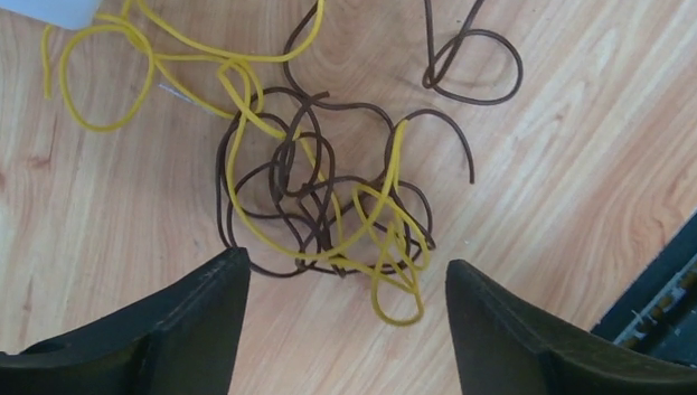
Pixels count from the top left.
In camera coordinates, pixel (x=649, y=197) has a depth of twenty centimetres.
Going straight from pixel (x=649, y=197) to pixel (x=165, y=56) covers twenty centimetres.
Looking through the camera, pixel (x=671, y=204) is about twenty centimetres away.
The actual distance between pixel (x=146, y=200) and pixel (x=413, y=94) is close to twelve centimetres.
